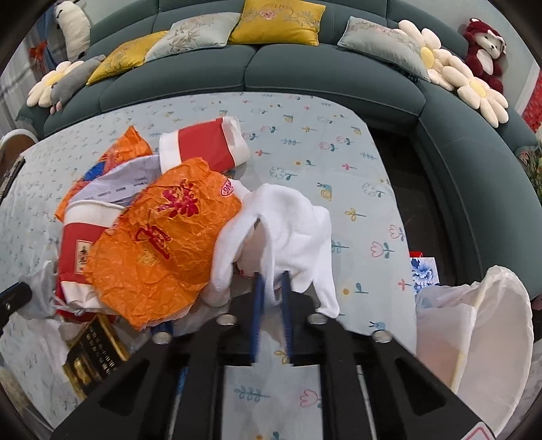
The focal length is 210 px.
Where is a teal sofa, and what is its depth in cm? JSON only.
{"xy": [305, 68], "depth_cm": 55.4}
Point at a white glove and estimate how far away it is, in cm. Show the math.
Pixel: (291, 220)
Edge pixels: (270, 304), (281, 185)
Apparent span = √((281 − 270)² + (304 − 185)²) = 120 px
True span ≈ 7.2 cm
Distance from the camera = focal length × true span ÷ apparent span = 210 × 7.2 ÷ 120 = 12.6 cm
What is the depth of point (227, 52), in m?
0.590
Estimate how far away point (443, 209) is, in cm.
52.4
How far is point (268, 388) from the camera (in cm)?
11.4
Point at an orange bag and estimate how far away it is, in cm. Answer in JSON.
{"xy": [159, 244], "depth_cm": 13.1}
